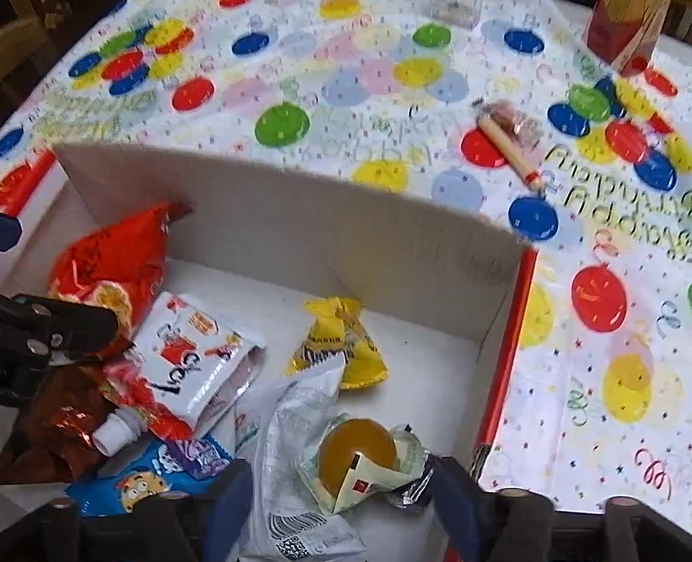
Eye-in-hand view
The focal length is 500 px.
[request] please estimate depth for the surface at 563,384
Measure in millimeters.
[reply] 287 mm, roughly.
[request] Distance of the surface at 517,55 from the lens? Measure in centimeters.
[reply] The surface at 517,55 sits about 44.5 cm away.
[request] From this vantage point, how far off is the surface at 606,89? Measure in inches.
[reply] Approximately 16.3 in.
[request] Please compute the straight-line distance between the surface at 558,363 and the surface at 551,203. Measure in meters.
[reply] Around 0.126 m.
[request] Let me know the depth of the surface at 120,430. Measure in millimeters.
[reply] Estimated at 238 mm.
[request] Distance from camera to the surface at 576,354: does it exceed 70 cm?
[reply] No.
